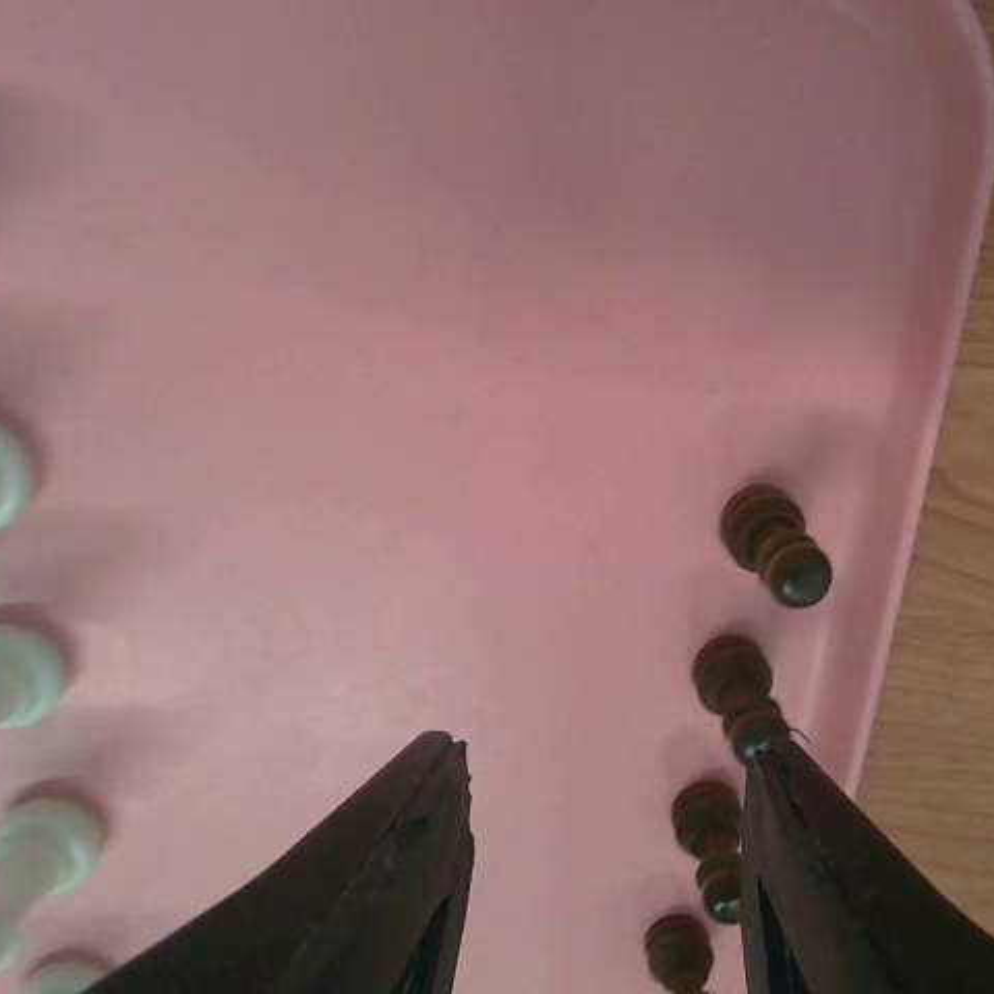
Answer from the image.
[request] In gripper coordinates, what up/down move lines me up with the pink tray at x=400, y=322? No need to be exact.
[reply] 0.04 meters up
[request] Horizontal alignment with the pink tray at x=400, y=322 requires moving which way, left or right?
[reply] left
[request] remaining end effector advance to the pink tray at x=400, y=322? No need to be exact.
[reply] 0.06 meters
